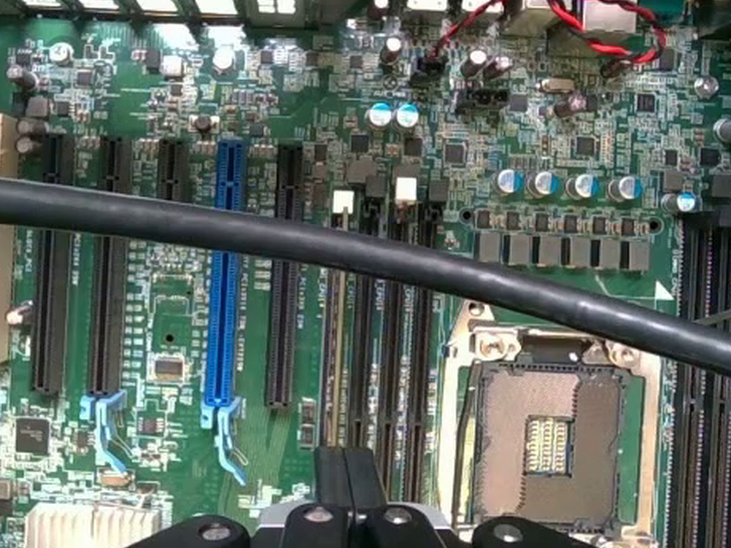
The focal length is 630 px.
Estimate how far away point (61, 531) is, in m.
0.216
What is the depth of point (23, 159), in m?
0.221
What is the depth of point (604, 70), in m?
0.218
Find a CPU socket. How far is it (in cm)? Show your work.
Pixel: (545, 443)
Edge pixels: (439, 416), (657, 444)
Size in pixels = √((657 − 439)² + (444 − 416)²) = 220 px
True size ≈ 7.8 cm
Distance from the camera = focal length × true size / size in pixels = 630 × 7.8 / 220 = 22.3 cm
